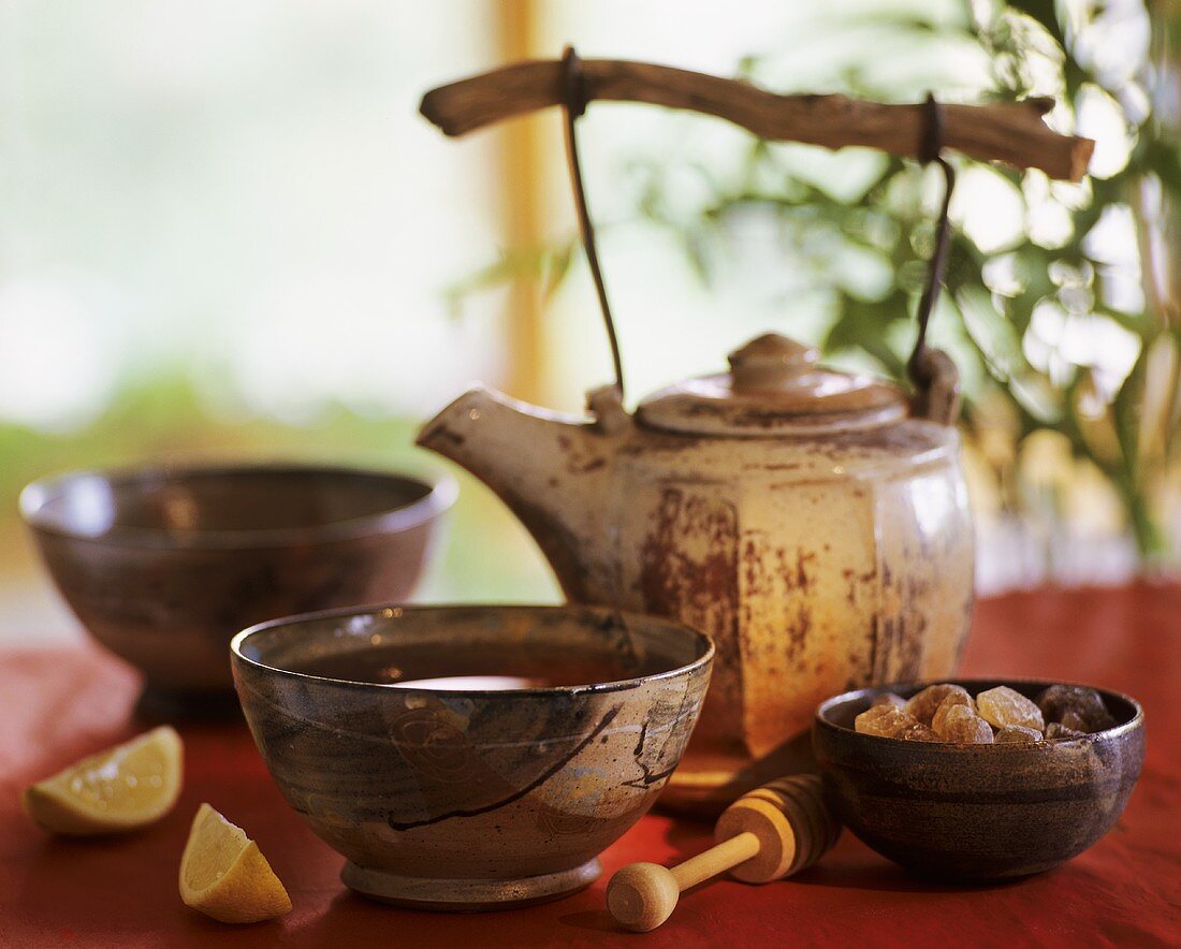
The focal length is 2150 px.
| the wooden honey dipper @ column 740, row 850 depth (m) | 0.64 |
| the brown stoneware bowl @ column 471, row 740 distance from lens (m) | 0.59 |
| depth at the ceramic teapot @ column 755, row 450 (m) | 0.69 |
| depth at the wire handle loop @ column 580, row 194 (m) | 0.73 |
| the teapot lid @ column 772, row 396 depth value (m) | 0.70 |
